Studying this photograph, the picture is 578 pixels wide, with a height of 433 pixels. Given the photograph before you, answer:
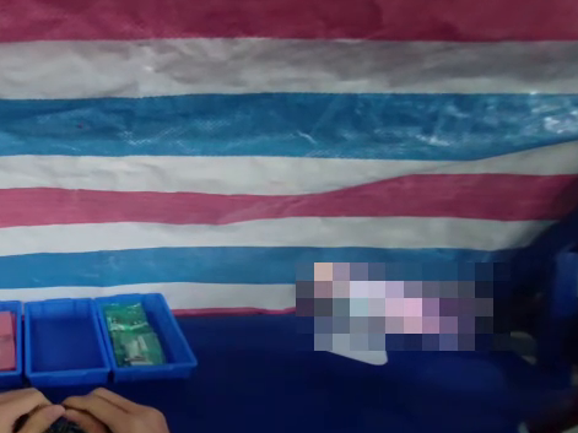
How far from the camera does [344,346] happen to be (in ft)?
1.845

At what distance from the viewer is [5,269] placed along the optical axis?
0.414 m

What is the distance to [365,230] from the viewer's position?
61.8cm

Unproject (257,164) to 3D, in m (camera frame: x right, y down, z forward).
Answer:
(-0.028, -0.072, 0.453)

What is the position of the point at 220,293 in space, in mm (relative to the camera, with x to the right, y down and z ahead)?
(-79, 144, 594)

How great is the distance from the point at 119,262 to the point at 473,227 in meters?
0.416

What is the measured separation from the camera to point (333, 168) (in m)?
0.489

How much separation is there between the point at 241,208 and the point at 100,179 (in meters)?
0.168

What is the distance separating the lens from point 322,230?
0.600 metres

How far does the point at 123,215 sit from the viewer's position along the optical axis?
0.460 meters

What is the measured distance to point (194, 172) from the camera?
0.431 m

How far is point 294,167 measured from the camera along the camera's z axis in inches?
18.62

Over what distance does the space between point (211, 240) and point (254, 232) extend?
54mm

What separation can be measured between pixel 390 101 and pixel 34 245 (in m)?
0.412

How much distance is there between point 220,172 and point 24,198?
21.9 centimetres

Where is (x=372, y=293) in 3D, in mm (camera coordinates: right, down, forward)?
(87, 119, 565)

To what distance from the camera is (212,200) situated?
46.8 cm

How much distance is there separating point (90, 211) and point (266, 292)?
12.13 inches
